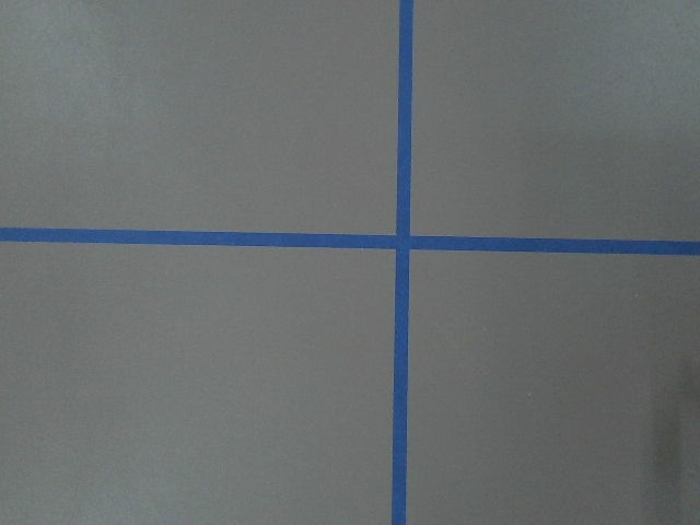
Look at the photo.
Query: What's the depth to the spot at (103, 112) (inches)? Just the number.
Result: 14.7
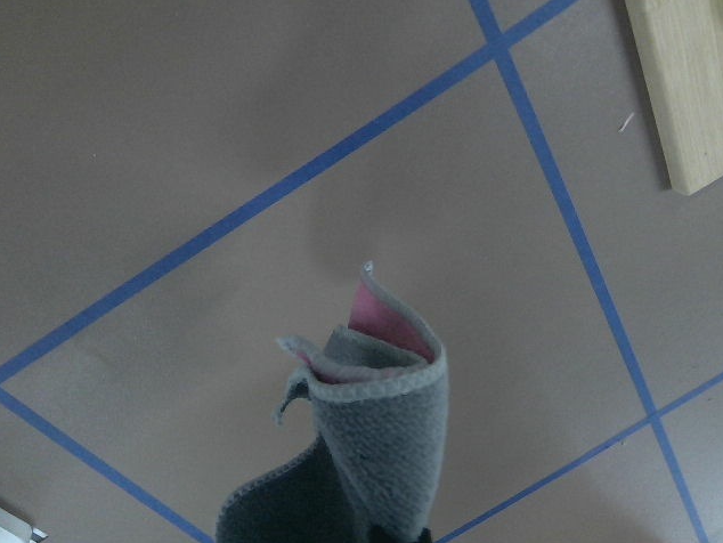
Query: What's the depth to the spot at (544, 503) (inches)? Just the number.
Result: 21.0
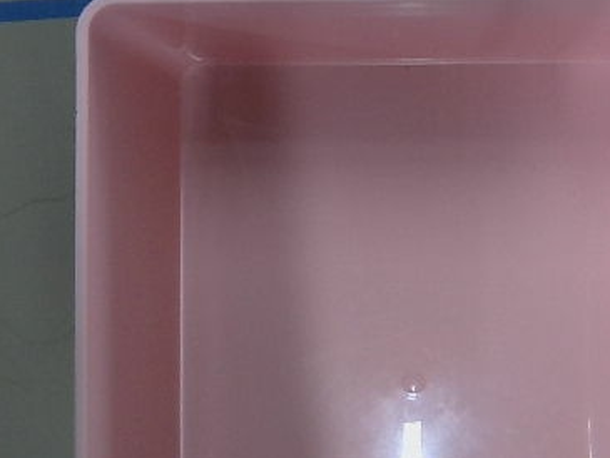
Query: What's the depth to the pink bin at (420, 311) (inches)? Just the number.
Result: 14.7
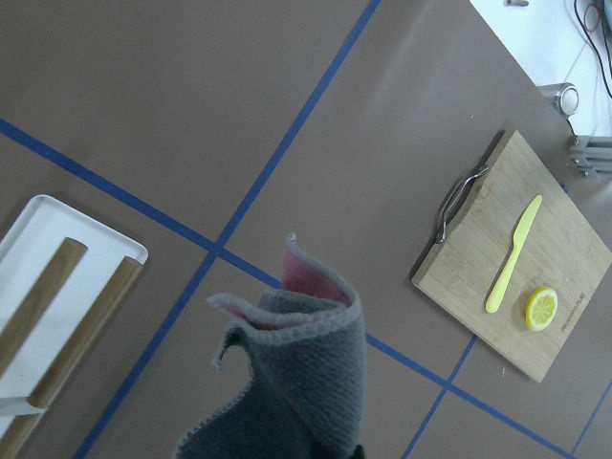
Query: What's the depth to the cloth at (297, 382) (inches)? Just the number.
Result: 5.8
